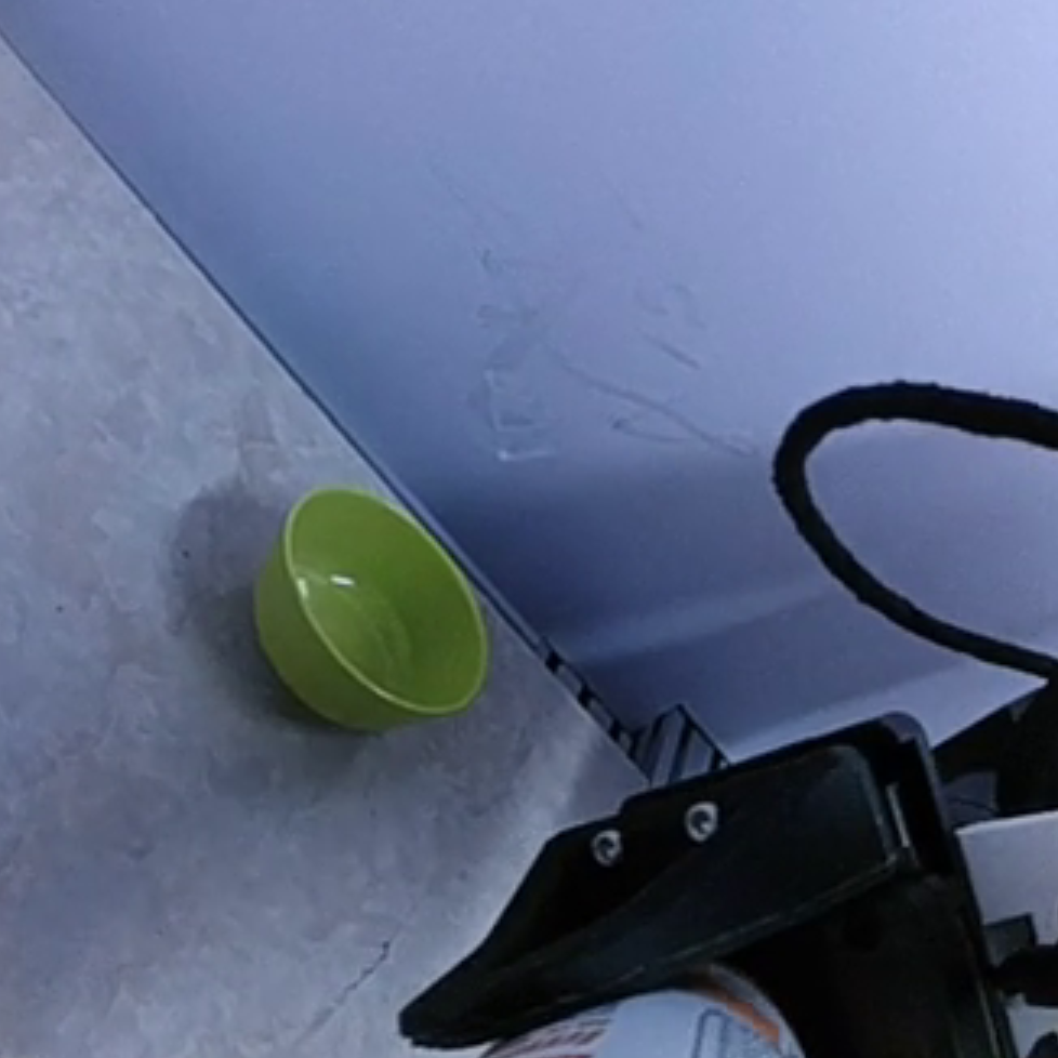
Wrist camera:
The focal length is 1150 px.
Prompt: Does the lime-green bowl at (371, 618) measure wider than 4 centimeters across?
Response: Yes

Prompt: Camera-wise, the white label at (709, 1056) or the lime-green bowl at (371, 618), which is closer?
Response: It looks like the white label is nearer.

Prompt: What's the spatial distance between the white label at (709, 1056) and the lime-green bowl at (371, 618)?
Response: Straight line: 41.9 centimeters.

